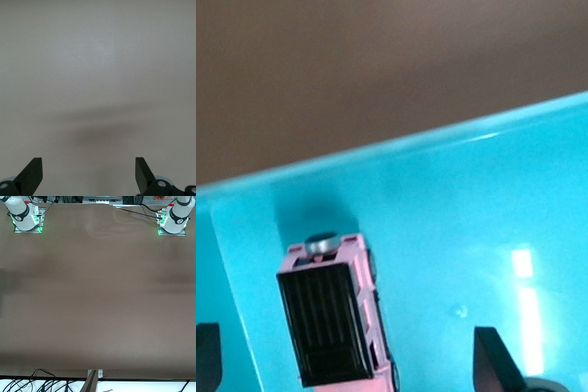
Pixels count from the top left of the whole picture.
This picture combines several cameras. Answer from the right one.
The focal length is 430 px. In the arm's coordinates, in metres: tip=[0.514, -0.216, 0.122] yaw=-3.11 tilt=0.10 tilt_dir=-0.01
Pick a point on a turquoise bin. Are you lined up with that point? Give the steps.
Turquoise bin: at (566, 188)
Going straight down, the gripper lands at: (378, 249)
Offset right in the picture ≈ 0.117 m
Offset up in the picture ≈ 0.040 m
Picture right, in the arm's axes = (cos(yaw), sin(yaw)) = (cos(-3.11), sin(-3.11)) = (-1.000, -0.032)
Picture up, in the arm's axes = (-sin(yaw), cos(yaw)) = (0.032, -1.000)
Move = offset right * picture right + offset up * picture up = 0.117 * (-1.000, -0.032) + 0.040 * (0.032, -1.000) = (-0.116, -0.044) m
Target = tip + move = (0.514, -0.216) + (-0.116, -0.044) = (0.398, -0.260) m
Distance to move = sqrt((-0.116)^2 + (-0.044)^2) = 0.124 m
Lined up (within 0.02 m)? 0.124 >= 0.02, so no
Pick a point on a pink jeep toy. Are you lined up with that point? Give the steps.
Pink jeep toy: at (337, 344)
Going straight down, the gripper lands at: (378, 249)
Offset right in the picture ≈ -0.018 m
Offset up in the picture ≈ -0.037 m
Picture right, in the arm's axes = (cos(yaw), sin(yaw)) = (cos(-3.11), sin(-3.11)) = (-1.000, -0.032)
Picture up, in the arm's axes = (-sin(yaw), cos(yaw)) = (0.032, -1.000)
Move = offset right * picture right + offset up * picture up = -0.018 * (-1.000, -0.032) + (-0.037) * (0.032, -1.000) = (0.017, 0.038) m
Target = tip + move = (0.514, -0.216) + (0.017, 0.038) = (0.531, -0.178) m
Distance to move = sqrt(0.017^2 + 0.038^2) = 0.042 m
Lined up (within 0.02 m)? 0.042 >= 0.02, so no
